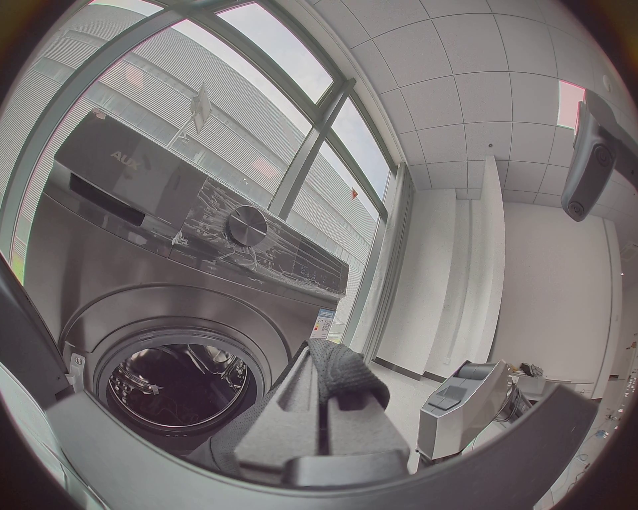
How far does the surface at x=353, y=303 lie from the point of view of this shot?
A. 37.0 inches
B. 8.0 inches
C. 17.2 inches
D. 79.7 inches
D. 79.7 inches
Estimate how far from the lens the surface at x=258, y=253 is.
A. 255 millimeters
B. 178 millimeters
A. 255 millimeters
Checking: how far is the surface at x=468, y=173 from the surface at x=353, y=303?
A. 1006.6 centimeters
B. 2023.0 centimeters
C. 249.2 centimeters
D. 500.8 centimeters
C. 249.2 centimeters
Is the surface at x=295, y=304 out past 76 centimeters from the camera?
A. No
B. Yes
A. No
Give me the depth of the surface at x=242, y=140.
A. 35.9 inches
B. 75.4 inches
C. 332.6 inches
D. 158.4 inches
A. 35.9 inches
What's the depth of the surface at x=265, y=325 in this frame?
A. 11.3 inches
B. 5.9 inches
A. 11.3 inches
